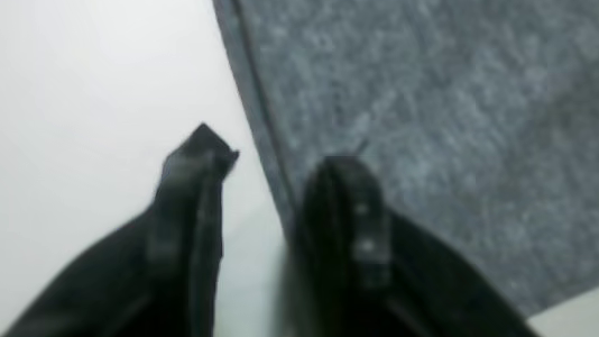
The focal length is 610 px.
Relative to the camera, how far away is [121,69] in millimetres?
115

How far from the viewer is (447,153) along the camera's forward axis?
0.129 m

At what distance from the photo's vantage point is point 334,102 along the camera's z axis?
0.123 m

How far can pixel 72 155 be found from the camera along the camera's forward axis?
0.373 ft

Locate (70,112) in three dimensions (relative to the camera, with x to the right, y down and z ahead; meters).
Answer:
(-0.043, -0.010, 0.113)

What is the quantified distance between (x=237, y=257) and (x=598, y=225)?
0.270ft

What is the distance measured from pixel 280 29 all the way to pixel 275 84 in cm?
1.0

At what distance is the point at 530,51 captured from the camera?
13.3cm

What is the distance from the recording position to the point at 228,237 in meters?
0.120

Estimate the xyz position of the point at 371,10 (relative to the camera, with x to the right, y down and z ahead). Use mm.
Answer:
(14, -30, 125)

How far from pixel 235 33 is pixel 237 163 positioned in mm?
25

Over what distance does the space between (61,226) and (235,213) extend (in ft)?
0.109

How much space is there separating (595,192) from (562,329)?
0.032m

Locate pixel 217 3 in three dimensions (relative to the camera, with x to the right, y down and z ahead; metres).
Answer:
(-0.016, -0.030, 0.119)

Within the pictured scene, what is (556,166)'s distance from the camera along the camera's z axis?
5.37 inches

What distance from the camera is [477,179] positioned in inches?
5.17

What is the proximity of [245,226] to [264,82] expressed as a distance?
0.028 metres

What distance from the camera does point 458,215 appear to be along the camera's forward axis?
13.0 cm
